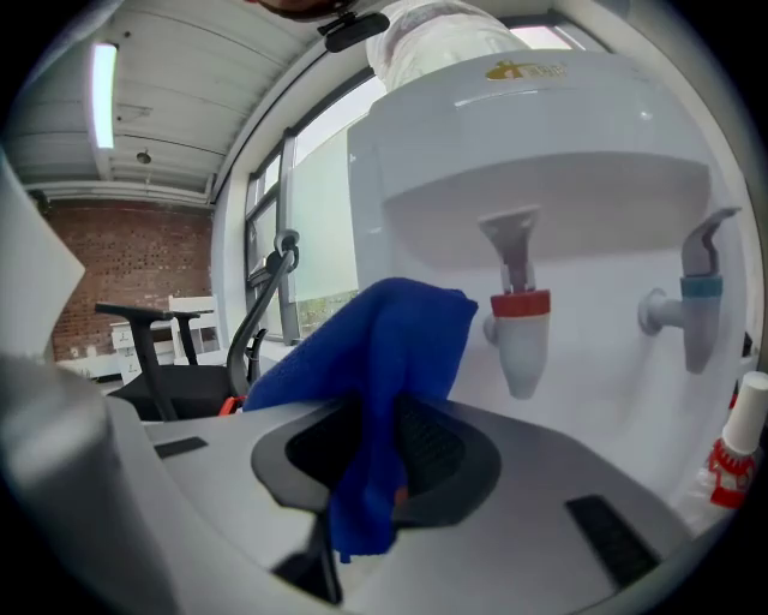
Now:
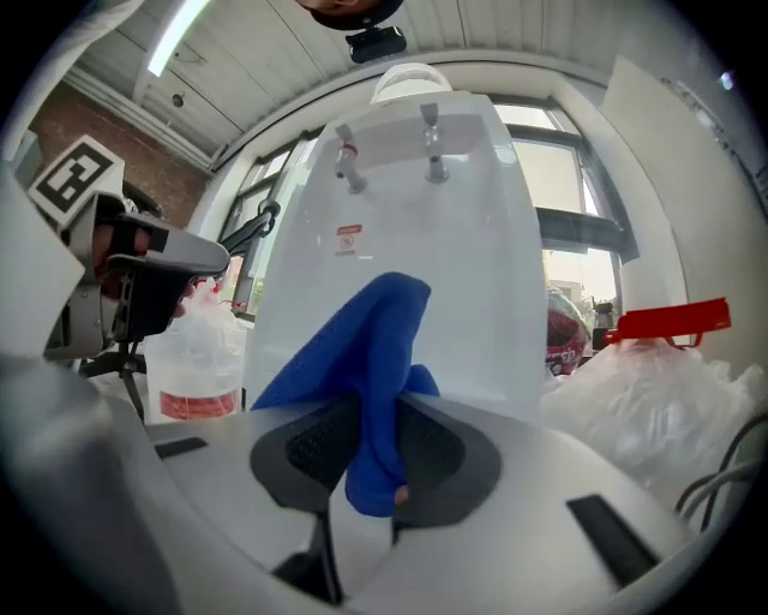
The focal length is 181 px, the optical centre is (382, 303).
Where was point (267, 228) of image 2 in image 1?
[293, 261]
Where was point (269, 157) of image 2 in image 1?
[261, 169]
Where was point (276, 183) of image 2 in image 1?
[280, 193]
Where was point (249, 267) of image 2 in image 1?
[286, 292]
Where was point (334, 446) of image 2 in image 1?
on the gripper
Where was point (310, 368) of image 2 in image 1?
on the gripper
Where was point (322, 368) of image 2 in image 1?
on the gripper
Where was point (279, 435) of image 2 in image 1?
on the gripper
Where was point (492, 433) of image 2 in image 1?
on the gripper
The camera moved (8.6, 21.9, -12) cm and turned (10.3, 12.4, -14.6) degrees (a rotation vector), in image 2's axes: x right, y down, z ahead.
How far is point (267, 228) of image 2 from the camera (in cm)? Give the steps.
Match in image 1: (293, 261)
Lens distortion: too large to triangulate
Depth by eye ≈ 85.5 cm
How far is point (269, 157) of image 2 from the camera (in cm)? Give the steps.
Match in image 1: (261, 169)
Lens distortion: too large to triangulate
Depth by eye ≈ 188.5 cm
